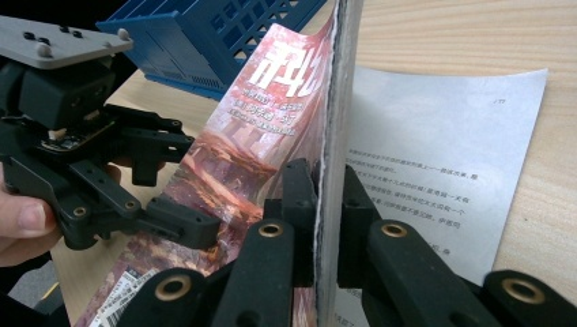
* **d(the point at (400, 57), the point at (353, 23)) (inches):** 7.2
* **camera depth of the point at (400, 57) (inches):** 8.8
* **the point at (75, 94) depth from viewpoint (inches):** 6.3
